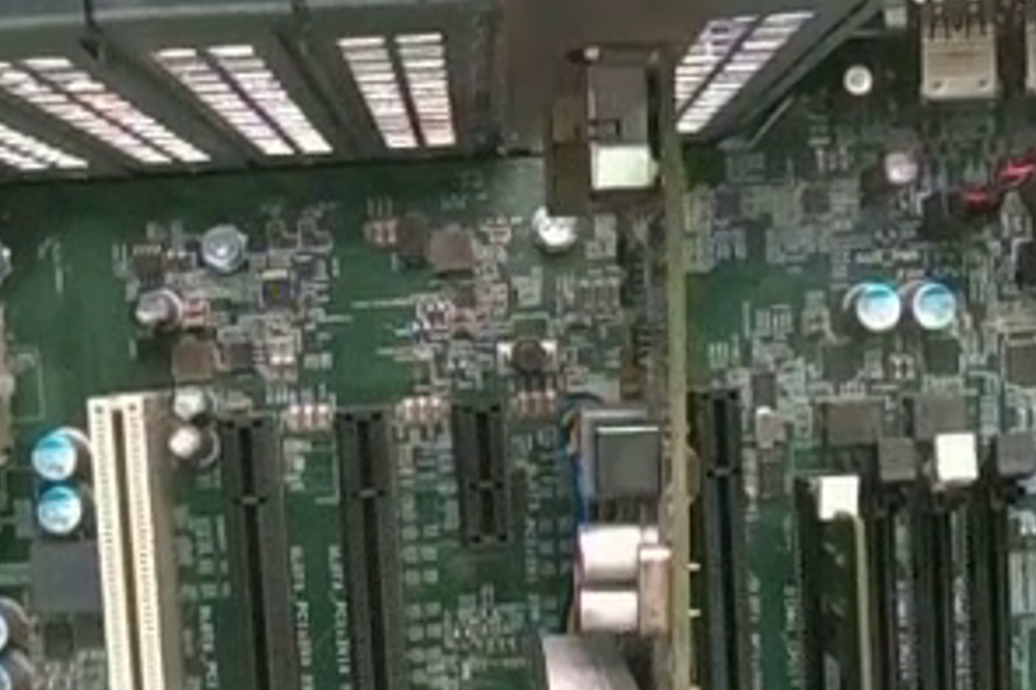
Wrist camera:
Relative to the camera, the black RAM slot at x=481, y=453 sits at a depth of 0.235 m.
